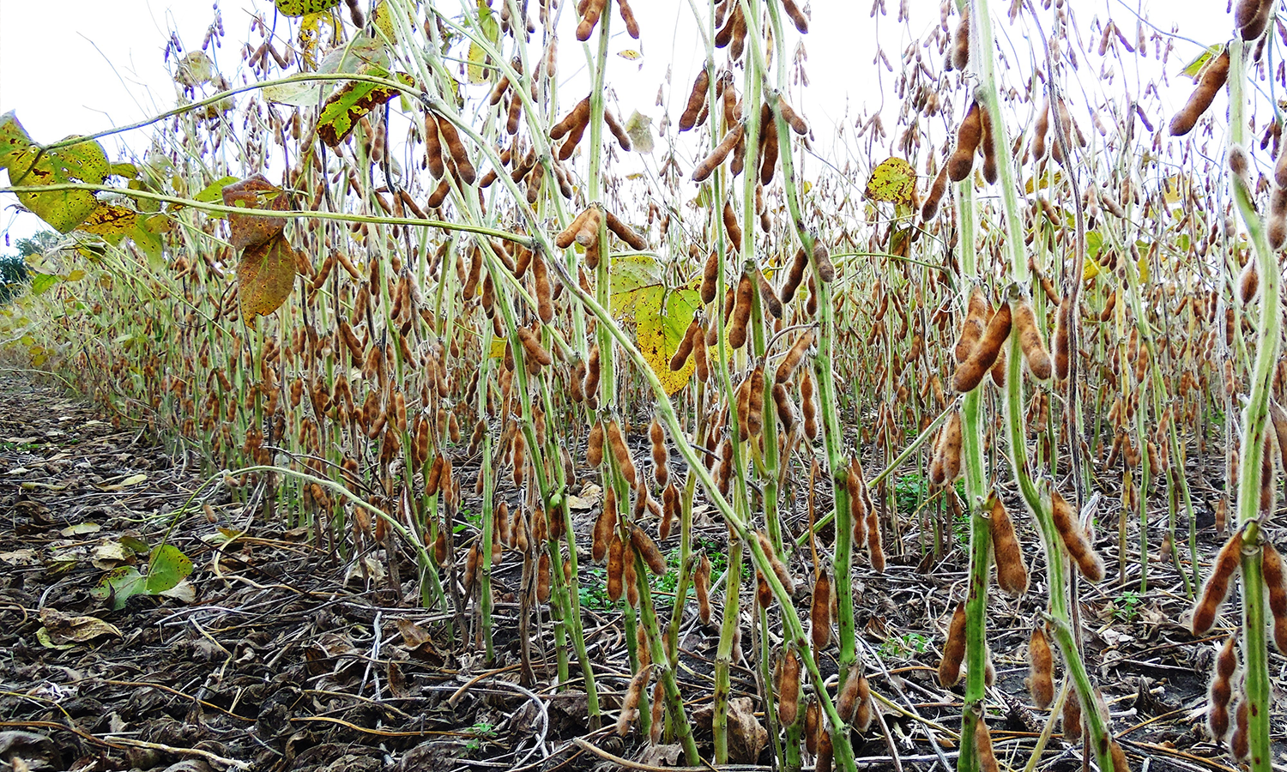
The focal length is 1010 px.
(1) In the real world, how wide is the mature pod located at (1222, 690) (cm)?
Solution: 1.1 centimeters.
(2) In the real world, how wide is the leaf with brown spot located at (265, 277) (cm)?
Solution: 3.4 centimeters.
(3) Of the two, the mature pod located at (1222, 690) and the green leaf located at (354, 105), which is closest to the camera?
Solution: The mature pod.
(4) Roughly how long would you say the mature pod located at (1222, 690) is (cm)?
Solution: 4.5 centimeters.
